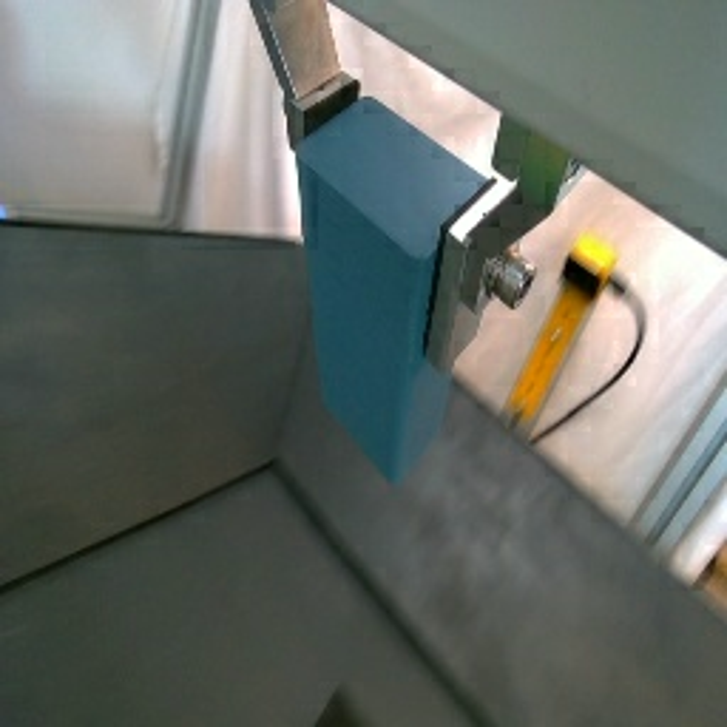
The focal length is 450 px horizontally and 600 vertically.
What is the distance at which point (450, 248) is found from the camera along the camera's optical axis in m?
0.105

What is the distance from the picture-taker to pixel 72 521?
1.196 ft

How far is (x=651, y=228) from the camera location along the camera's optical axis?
506mm

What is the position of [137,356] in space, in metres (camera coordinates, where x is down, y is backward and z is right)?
(-0.007, -0.420, -0.206)

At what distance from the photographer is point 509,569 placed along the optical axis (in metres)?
0.454

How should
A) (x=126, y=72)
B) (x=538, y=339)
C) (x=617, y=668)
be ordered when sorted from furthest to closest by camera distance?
(x=126, y=72)
(x=538, y=339)
(x=617, y=668)

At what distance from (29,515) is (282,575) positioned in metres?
0.218

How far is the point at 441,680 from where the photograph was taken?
433 millimetres

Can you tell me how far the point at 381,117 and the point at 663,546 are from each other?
521 mm

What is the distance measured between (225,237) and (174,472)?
21.1cm

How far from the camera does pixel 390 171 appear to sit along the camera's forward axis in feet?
0.398

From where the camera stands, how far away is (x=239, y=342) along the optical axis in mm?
516

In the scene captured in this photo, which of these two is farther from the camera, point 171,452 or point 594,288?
point 594,288

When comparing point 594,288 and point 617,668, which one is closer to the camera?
point 617,668

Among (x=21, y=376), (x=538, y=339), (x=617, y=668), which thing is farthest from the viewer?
(x=538, y=339)

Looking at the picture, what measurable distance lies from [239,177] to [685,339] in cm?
74.4

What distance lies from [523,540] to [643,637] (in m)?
0.120

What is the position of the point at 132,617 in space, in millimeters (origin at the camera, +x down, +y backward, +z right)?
(152, -355, -180)

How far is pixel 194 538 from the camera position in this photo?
0.431 m

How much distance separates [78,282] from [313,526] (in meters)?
0.300

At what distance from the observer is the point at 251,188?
854 millimetres

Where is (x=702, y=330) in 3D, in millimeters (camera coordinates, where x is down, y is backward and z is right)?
(-30, -485, 384)

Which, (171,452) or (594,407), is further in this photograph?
(594,407)
